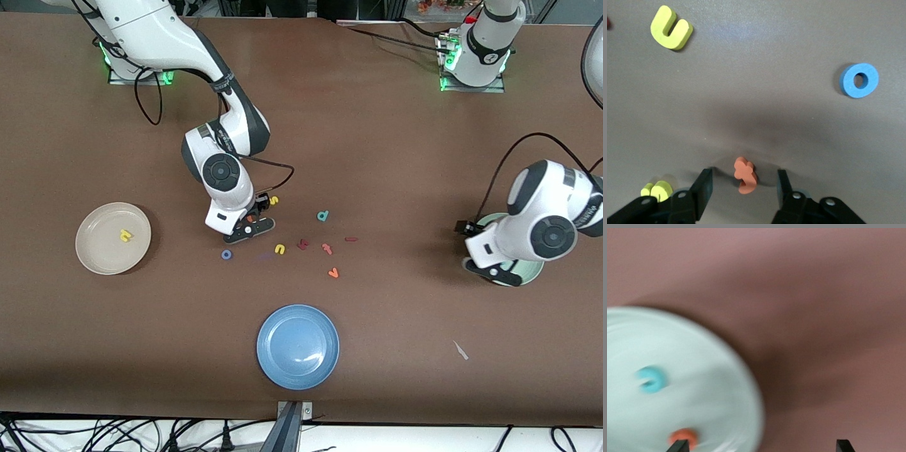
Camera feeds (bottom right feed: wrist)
How far should the fingers shift up or down, in the wrist frame, to be in line with the green plate at column 732, row 386 in cm?

2.5 cm up.

How far left/right must the TCP travel to sit in line with the green plate at column 732, row 386 in cm?

3.1 cm to the left.

Tell me the distance from the camera to the green plate at column 732, row 386. Use cm.

Around 22.2 cm.

